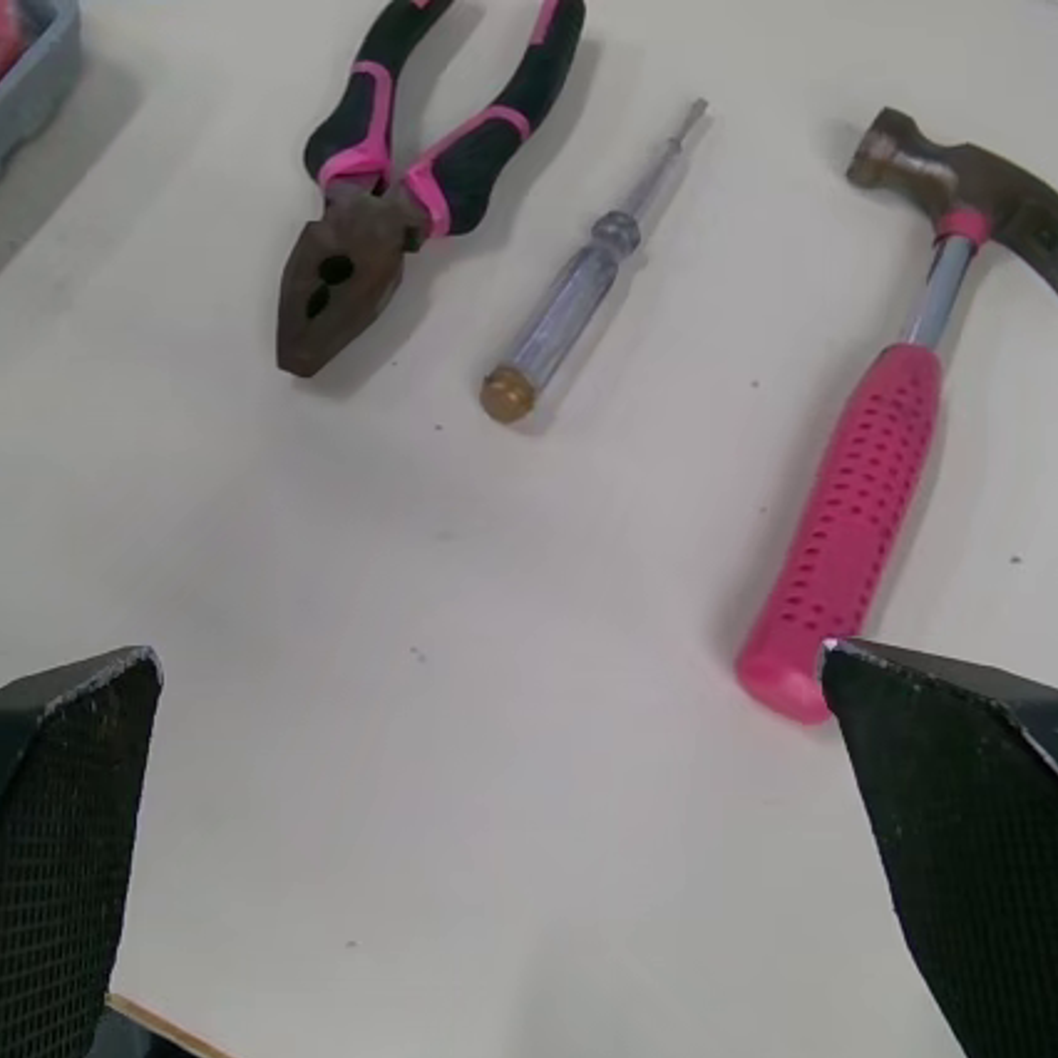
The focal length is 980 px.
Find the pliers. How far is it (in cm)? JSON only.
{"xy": [346, 262], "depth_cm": 23.7}
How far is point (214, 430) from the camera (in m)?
0.227
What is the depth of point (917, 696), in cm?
8.3
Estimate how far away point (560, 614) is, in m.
0.213
